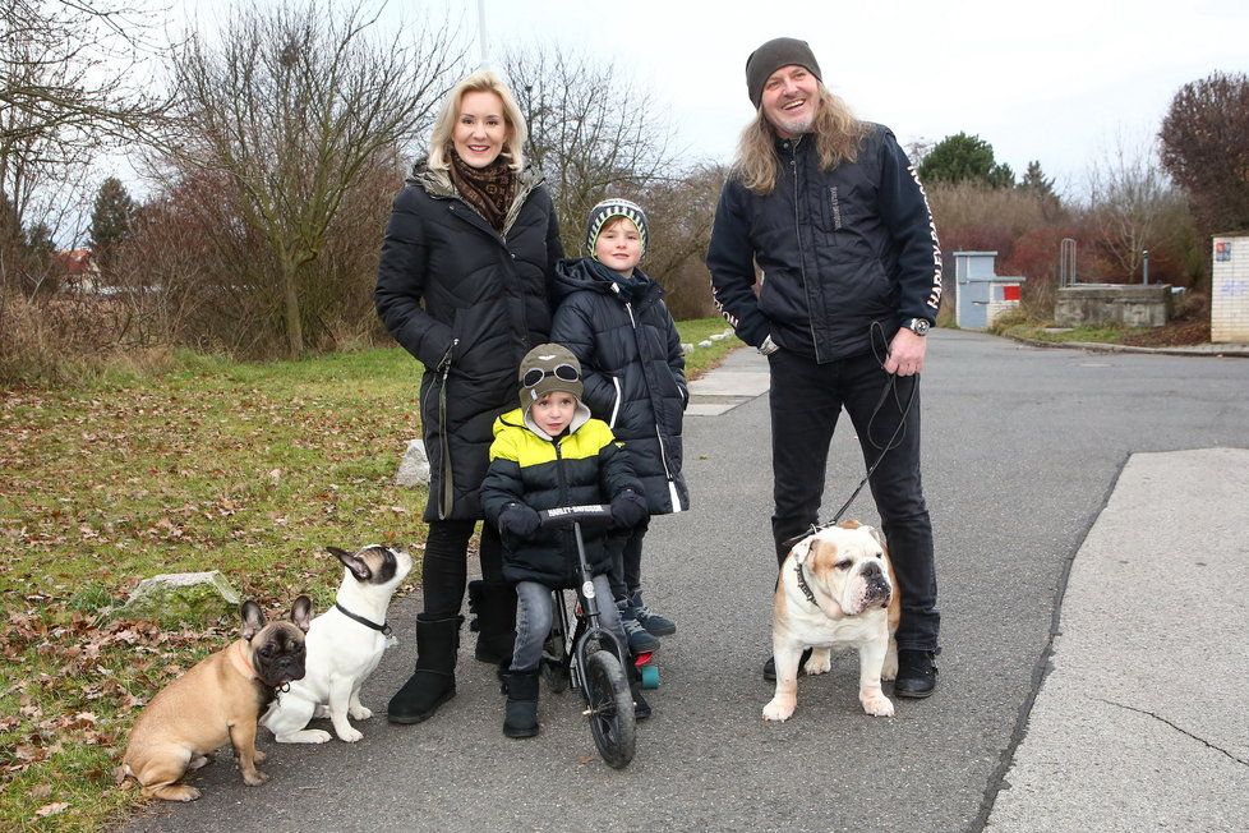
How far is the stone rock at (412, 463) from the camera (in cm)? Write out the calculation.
Opposite edges: (413, 439), (413, 487)
True size ≈ 38.8 cm
Apparent size = 487 - 439 = 48 px
Focal length ≈ 1090 px
Depth = focal length × true size / apparent size = 1090 × 38.8 / 48 = 881.1 cm
